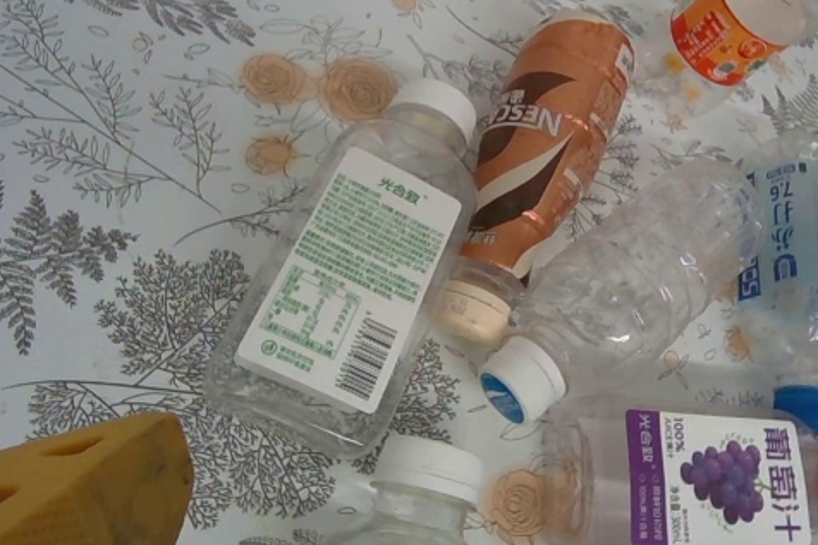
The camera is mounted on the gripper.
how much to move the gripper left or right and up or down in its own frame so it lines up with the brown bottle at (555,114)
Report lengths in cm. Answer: You'd move 1.6 centimeters right and 2.8 centimeters down.
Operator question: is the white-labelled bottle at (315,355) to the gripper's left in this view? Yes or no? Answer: Yes.
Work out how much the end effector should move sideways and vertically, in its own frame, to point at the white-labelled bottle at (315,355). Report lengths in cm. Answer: It's 7.2 centimeters left and 8.1 centimeters down.
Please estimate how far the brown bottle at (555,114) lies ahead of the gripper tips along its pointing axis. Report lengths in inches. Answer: The brown bottle at (555,114): 8.7 inches.
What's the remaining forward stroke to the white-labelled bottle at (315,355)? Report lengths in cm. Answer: 11.9 centimeters or so.
